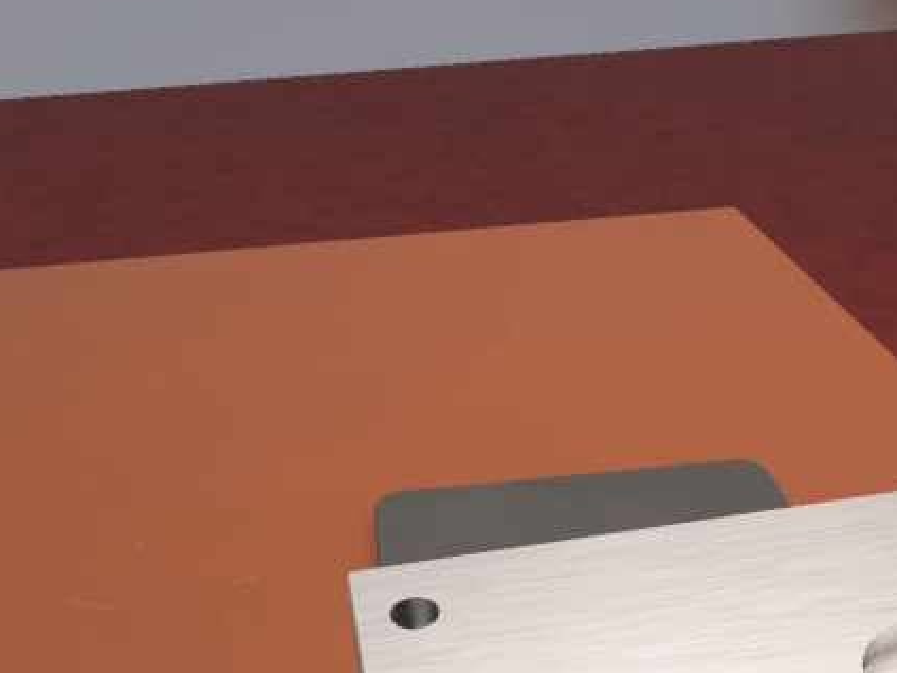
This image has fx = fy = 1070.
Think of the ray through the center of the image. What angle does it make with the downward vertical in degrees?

65

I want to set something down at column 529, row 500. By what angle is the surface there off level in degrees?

0

